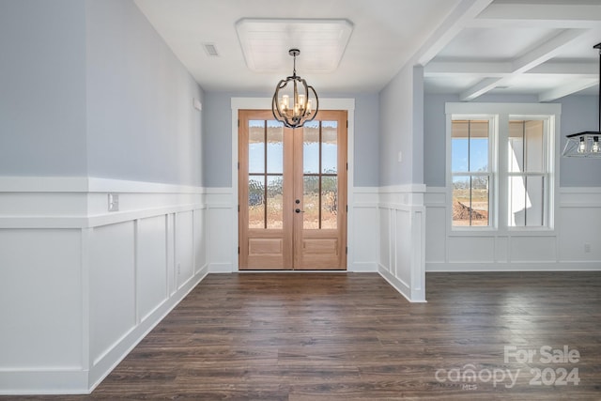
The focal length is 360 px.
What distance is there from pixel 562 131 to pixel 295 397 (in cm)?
551

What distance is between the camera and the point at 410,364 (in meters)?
2.34

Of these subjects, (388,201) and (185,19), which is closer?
(185,19)

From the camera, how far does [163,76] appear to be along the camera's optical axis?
3.36m

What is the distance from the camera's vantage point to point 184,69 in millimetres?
4066

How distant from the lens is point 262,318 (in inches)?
126

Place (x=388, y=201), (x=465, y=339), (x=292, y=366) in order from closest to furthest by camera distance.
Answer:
(x=292, y=366), (x=465, y=339), (x=388, y=201)

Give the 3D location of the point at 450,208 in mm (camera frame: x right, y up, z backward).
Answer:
(2156, -108, -5242)

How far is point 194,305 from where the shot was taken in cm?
360

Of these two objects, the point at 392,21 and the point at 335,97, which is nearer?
the point at 392,21

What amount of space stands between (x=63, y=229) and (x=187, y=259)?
215cm

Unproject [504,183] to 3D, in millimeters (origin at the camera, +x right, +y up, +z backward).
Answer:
(2953, 244, -5266)

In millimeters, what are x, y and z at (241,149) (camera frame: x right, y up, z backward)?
(-835, 722, -5184)

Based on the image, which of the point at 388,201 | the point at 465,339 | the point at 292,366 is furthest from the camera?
the point at 388,201

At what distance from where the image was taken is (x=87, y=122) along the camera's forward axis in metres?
2.01

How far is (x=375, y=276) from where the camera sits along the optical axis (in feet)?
16.1

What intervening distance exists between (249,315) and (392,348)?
52.6 inches

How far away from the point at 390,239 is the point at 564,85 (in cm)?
312

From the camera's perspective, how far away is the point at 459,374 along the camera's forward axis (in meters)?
2.23

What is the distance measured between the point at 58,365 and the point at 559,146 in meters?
6.28

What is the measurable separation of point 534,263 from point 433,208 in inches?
66.3

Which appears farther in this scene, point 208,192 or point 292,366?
point 208,192

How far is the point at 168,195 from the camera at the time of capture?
3443 millimetres
